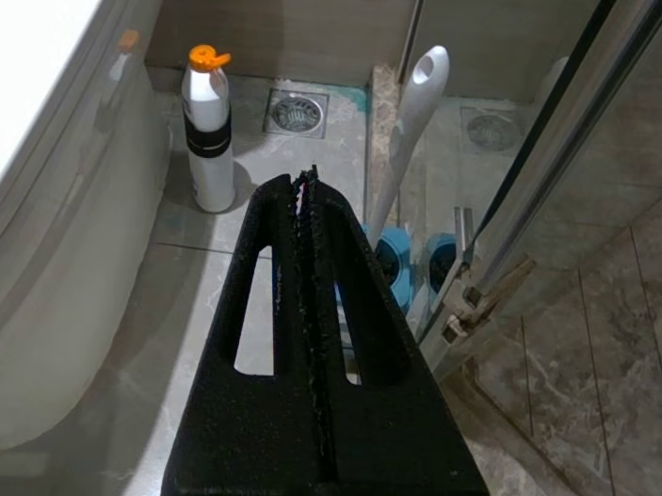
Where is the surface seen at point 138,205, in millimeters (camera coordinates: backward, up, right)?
(-766, 56, -255)

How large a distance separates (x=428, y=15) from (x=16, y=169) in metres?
0.623

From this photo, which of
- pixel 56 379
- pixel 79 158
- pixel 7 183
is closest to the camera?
pixel 7 183

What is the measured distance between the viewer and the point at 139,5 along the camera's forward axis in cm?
49.7

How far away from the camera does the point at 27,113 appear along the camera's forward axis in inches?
14.27

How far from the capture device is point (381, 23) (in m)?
0.901

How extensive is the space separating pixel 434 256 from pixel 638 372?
1.280 ft

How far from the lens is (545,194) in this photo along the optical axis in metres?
0.349

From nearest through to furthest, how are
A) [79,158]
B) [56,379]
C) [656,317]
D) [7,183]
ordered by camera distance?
[7,183]
[79,158]
[56,379]
[656,317]

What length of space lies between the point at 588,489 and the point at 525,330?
7.30 inches

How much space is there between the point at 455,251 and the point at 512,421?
319mm

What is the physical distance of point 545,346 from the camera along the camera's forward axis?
0.782 m

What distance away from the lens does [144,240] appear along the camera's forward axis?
2.629 feet

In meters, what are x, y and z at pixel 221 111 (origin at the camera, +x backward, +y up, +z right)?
(-0.699, 0.163, -0.132)

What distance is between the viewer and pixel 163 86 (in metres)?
0.961

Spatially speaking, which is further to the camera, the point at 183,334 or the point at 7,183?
the point at 183,334

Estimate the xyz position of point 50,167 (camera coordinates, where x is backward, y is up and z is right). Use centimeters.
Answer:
(-39.4, 5.7, -19.6)

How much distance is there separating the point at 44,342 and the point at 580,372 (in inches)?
24.23

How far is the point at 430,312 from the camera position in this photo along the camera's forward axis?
0.549 metres

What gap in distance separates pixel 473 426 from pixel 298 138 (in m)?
0.480

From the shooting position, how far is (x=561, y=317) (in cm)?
81.1

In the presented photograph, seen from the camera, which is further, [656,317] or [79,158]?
[656,317]

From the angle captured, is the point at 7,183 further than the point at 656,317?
No
